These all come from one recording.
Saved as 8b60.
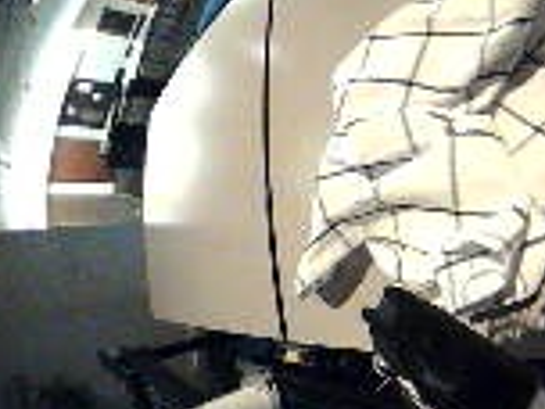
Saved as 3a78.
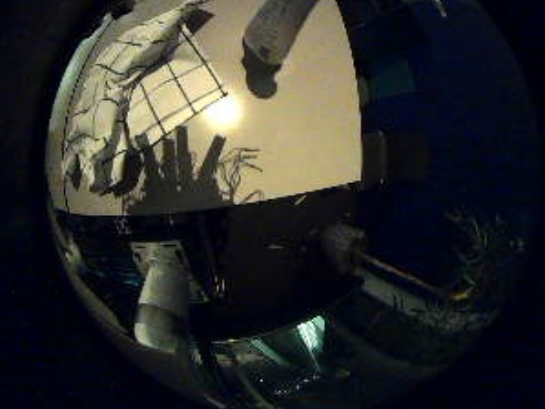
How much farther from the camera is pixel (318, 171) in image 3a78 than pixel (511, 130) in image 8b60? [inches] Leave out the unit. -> 4.4
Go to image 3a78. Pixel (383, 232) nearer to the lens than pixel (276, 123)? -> No
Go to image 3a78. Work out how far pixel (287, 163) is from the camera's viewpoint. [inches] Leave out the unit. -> 9.7
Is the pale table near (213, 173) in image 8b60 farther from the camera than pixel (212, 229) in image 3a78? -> No
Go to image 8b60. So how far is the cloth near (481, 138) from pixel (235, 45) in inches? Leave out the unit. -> 24.4
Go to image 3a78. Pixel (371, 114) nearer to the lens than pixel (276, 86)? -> No
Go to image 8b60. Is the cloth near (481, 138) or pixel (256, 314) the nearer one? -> cloth near (481, 138)
